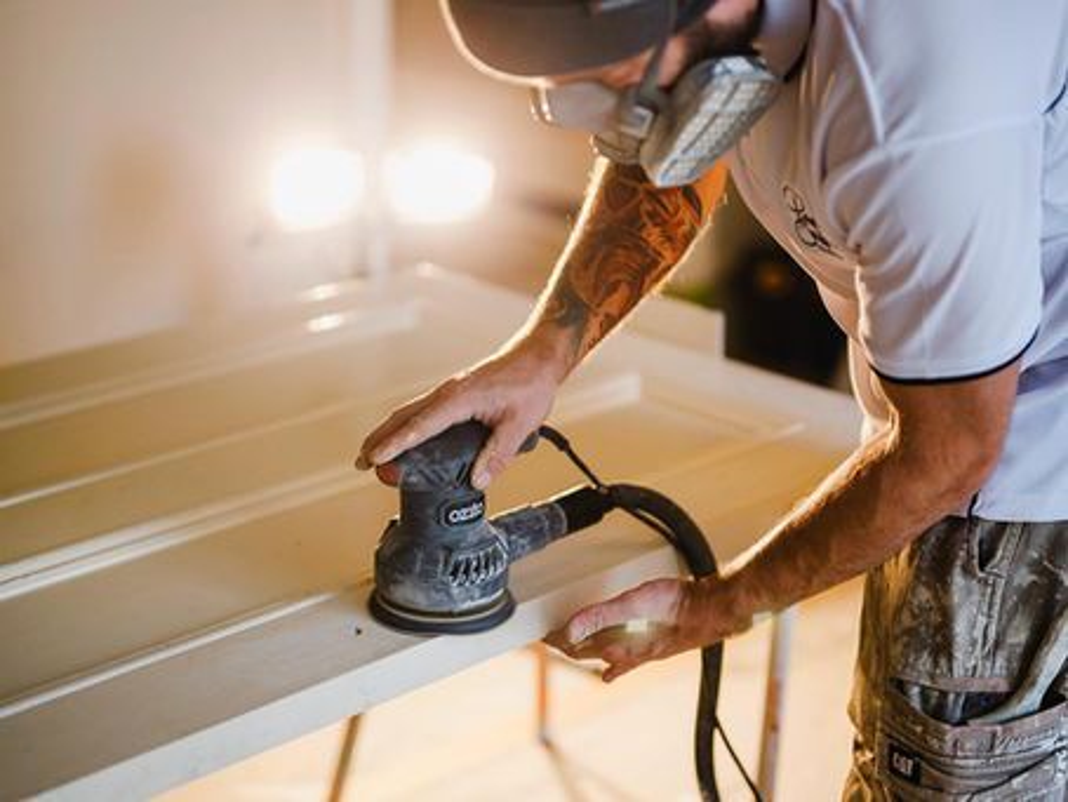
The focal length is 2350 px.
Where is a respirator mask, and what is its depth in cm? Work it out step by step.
Position in the image: (666, 116)
Edges: (542, 121), (772, 102)
Size in pixels = sqrt((772 - 542)^2 + (121 - 102)^2) = 231 px
True size: about 20.0 cm
Depth = focal length * true size / size in pixels = 2350 * 20.0 / 231 = 203.5 cm
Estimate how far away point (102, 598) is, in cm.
239.6
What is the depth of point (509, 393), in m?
2.413
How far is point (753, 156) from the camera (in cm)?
220.1
